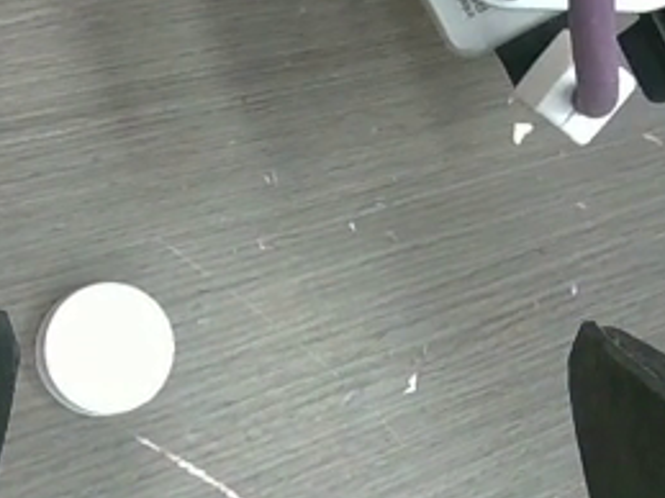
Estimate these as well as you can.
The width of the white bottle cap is 39 millimetres.
